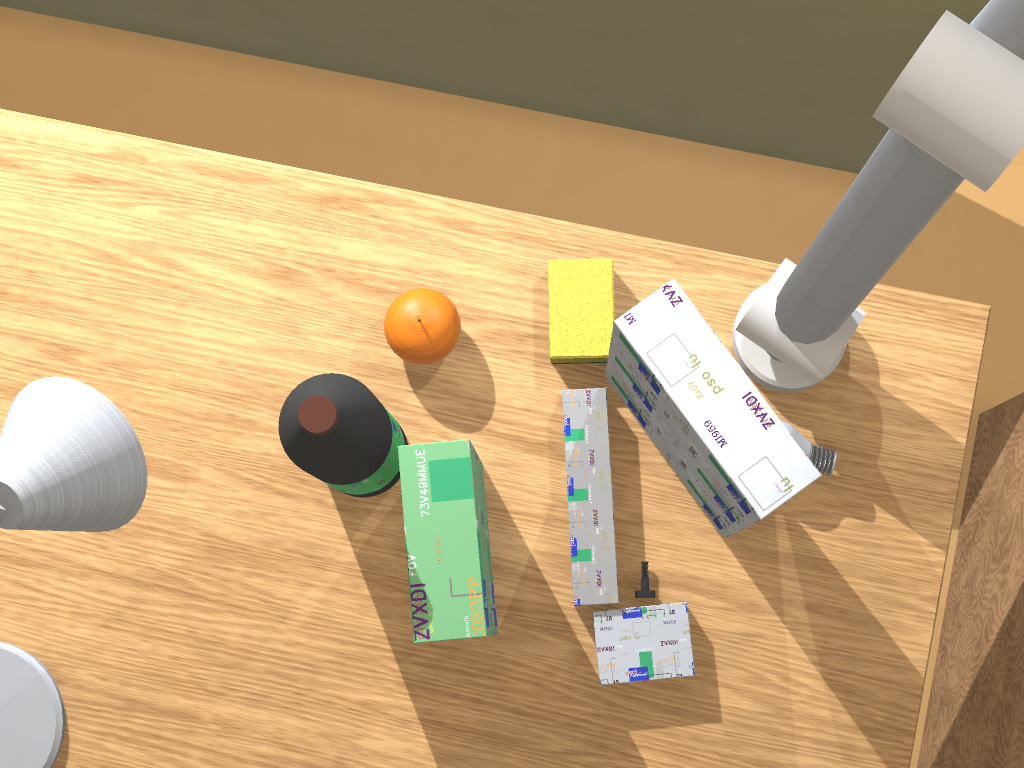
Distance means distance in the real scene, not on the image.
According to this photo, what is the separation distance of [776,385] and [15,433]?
0.71 meters

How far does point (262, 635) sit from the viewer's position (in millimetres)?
1628

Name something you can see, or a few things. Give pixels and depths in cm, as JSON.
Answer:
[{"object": "bottle", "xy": [341, 435], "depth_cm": 137.3}, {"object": "box", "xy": [590, 497], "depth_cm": 160.0}]

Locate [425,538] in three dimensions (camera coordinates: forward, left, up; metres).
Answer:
(1.406, 0.072, -0.128)

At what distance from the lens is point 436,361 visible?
162.6 centimetres

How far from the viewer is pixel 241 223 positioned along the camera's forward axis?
1.69m

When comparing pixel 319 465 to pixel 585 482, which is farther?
pixel 585 482

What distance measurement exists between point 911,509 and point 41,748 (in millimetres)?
856

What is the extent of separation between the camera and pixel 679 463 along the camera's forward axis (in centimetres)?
156.4

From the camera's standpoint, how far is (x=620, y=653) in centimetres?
158.7

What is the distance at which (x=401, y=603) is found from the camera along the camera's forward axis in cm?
162.8

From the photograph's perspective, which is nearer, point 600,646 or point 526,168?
point 600,646

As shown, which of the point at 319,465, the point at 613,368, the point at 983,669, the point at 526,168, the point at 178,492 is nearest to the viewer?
the point at 319,465

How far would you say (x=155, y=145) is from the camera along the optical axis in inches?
66.86

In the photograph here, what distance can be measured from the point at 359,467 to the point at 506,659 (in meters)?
0.31

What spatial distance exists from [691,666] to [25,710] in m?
0.63

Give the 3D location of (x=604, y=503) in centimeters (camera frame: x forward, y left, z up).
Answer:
(159.8, -8.7, -11.2)

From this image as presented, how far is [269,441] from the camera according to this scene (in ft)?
5.43
